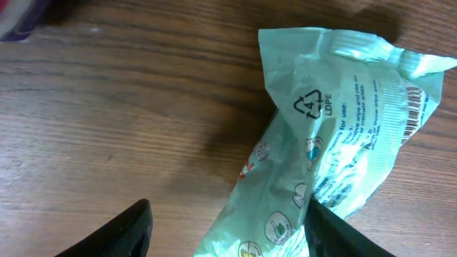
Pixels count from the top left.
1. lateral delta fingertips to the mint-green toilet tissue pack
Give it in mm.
43 millimetres right
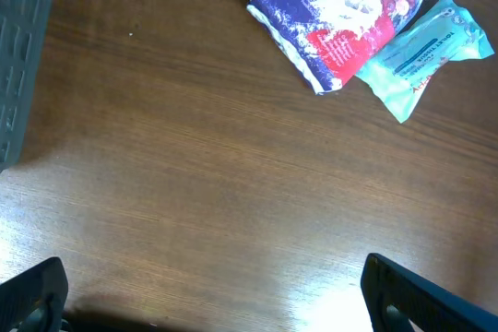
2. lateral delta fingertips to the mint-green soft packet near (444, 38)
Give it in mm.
233 millimetres right
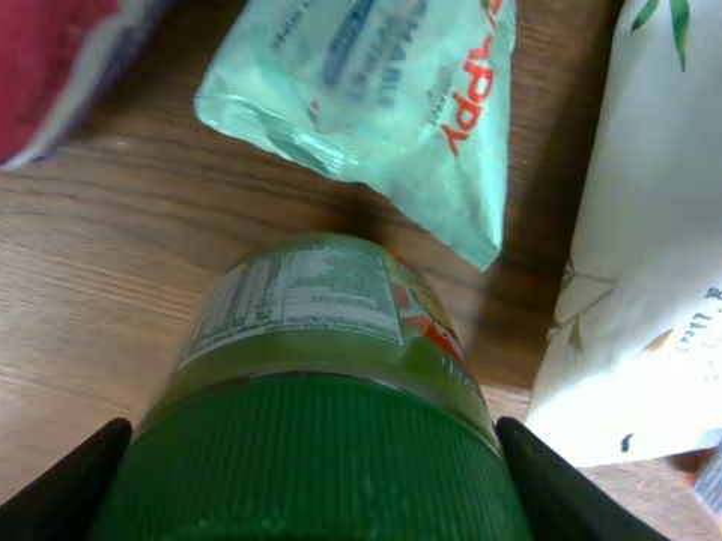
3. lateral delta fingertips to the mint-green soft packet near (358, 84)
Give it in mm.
10 millimetres right
